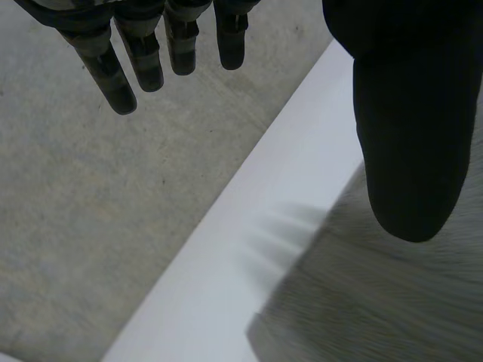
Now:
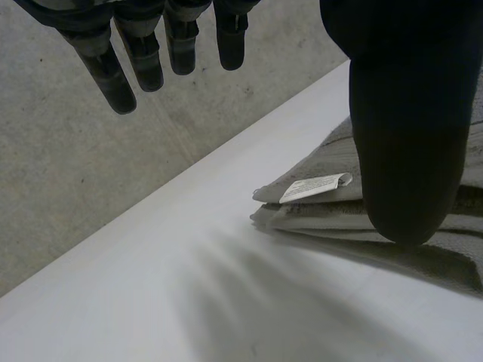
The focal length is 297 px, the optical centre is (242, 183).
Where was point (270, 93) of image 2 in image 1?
[321, 24]
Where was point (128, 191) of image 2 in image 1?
[211, 178]
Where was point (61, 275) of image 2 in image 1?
[186, 282]
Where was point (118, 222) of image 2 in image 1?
[216, 213]
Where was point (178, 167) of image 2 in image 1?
[252, 138]
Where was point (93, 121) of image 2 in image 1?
[153, 115]
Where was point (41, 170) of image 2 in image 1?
[122, 183]
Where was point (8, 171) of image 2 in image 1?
[92, 194]
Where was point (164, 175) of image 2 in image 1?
[241, 150]
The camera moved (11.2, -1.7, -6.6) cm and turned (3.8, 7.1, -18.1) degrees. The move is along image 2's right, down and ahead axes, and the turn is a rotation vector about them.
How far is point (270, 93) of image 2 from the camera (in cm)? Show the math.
In image 1: (321, 24)
Lens distortion: small
Corrected for the turn = (321, 24) rotated by (-3.8, -7.1, 18.1) degrees = (321, 77)
Disparity in x = 321 - 270 = 51 px
Pixels from centre = 321 - 242 = 79 px
Depth = (focal length × move right - pixels from centre × move ahead) / disparity = (297 × 11.2 - 79 × (-6.6)) / 51 = (3326.4 - (-521.4)) / 51 = 3847.8 / 51 = 75.4 cm
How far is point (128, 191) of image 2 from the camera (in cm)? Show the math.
In image 1: (211, 178)
Lens distortion: small
Corrected for the turn = (211, 178) rotated by (-3.8, -7.1, 18.1) degrees = (174, 182)
Disparity in x = 174 - 128 = 46 px
Pixels from centre = 174 - 242 = -68 px
Depth = (focal length × move right - pixels from centre × move ahead) / disparity = (297 × 11.2 - (-68) × (-6.6)) / 46 = (3326.4 - 448.8) / 46 = 2877.6 / 46 = 62.6 cm
